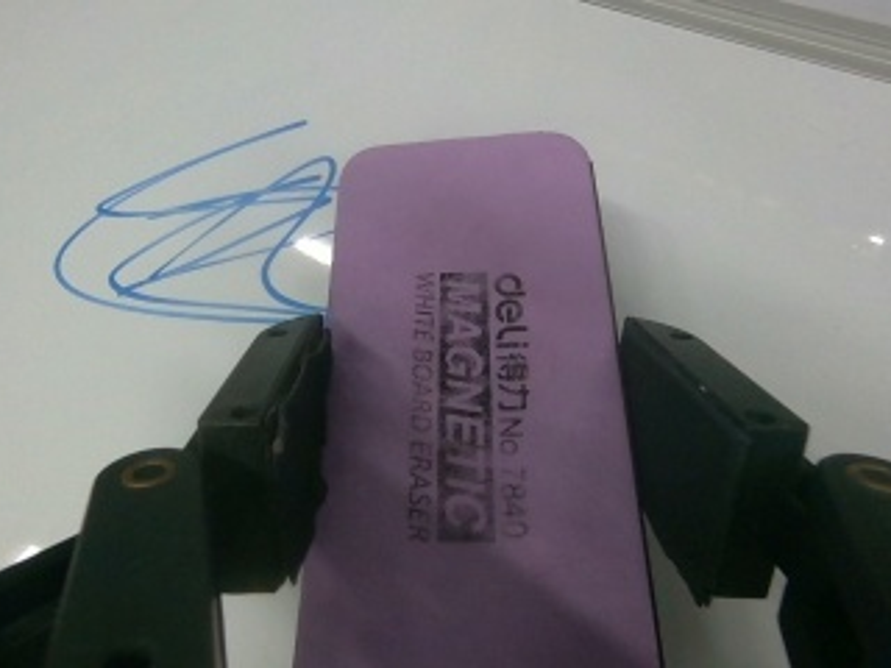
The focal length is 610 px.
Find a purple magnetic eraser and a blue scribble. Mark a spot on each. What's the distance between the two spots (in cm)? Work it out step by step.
Purple magnetic eraser: at (474, 563), depth ≈ 7.8 cm
Blue scribble: at (171, 249), depth ≈ 15.8 cm
Difference across the image ≈ 8.8 cm
Depth difference = 15.8 - 7.8 = 8.0 cm
Distance = √(difference across the image² + depth difference²) = √(8.8² + 8.0²) = 11.9 cm
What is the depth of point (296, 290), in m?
0.147
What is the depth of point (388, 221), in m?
0.101
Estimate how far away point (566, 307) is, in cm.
9.1
